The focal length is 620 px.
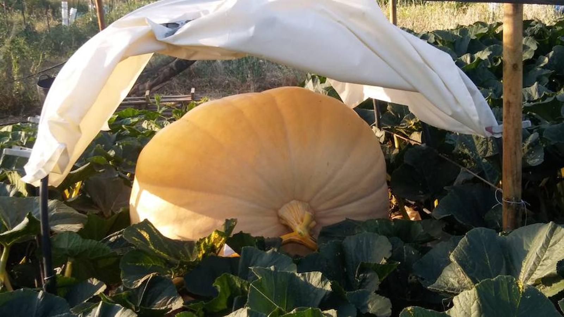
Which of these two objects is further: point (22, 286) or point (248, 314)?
point (22, 286)

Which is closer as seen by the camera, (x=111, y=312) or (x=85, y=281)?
(x=111, y=312)

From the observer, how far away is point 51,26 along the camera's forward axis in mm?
11547

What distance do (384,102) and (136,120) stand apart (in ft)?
3.83

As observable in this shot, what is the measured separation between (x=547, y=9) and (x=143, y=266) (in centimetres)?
932

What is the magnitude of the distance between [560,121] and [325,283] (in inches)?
50.7

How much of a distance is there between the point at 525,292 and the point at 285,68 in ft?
31.1

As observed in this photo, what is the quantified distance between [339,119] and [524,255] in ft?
2.52

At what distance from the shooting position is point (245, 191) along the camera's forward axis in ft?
5.51

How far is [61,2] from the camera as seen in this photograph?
40.7 feet

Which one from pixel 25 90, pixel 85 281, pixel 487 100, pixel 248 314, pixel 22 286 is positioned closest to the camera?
pixel 248 314

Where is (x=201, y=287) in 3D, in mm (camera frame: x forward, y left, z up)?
(1307, 170, -273)

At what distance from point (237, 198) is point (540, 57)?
8.38ft

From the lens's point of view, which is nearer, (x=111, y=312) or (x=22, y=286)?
(x=111, y=312)

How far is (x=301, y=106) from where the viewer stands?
1819 millimetres

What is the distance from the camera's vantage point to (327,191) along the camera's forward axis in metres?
1.74

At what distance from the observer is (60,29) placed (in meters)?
11.1

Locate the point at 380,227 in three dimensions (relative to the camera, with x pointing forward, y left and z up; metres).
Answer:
(1.50, -0.24, -0.17)

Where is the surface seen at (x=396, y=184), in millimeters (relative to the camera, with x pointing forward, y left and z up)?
(1913, -353, -80)

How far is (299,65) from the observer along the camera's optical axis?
1.39 meters

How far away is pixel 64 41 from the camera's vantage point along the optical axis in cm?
1095

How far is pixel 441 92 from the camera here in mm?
1439

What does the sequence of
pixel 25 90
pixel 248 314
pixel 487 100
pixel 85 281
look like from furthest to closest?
pixel 25 90 → pixel 487 100 → pixel 85 281 → pixel 248 314
